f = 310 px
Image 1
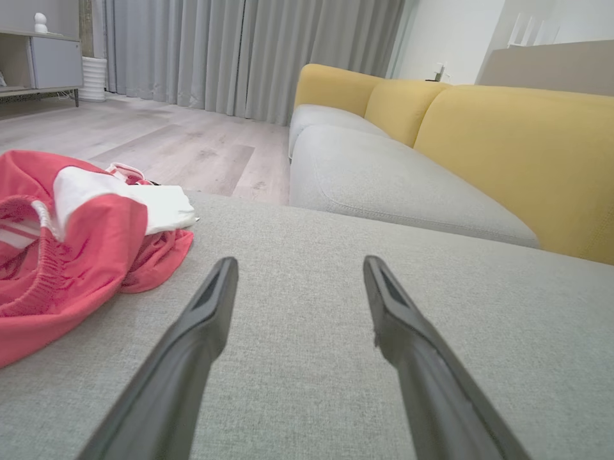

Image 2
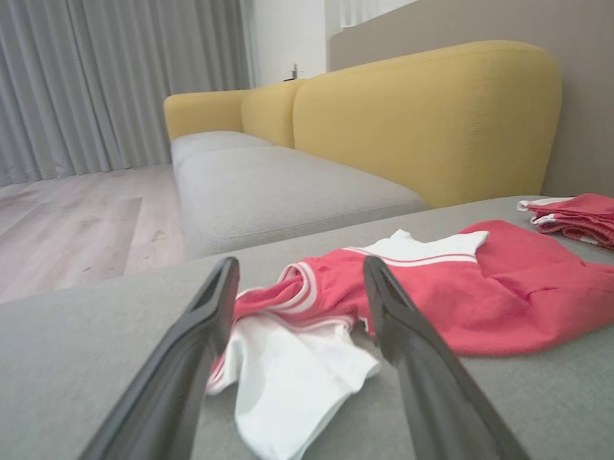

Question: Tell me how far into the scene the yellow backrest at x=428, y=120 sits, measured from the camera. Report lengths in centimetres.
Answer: Approx. 80.3 cm.

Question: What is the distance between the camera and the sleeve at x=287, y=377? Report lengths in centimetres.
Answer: Approx. 20.3 cm.

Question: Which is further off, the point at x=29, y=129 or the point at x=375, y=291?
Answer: The point at x=29, y=129.

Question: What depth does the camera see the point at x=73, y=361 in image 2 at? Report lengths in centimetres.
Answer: Approx. 25.0 cm.

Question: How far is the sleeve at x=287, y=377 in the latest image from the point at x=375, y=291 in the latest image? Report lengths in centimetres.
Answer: Approx. 14.1 cm.

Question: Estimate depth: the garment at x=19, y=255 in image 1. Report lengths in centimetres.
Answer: Approx. 21.9 cm.

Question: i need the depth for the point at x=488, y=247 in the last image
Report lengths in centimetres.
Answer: Approx. 33.0 cm.

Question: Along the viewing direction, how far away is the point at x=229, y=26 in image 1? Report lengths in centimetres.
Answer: Approx. 329.0 cm.

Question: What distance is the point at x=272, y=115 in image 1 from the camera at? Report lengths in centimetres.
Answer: Approx. 369.4 cm.

